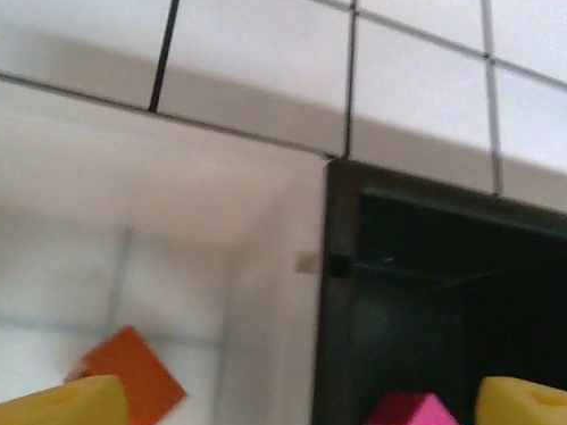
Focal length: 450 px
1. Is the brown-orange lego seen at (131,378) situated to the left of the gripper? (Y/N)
Y
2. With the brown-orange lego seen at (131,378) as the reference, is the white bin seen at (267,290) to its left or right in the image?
right
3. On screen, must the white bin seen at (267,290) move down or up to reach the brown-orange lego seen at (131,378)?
down
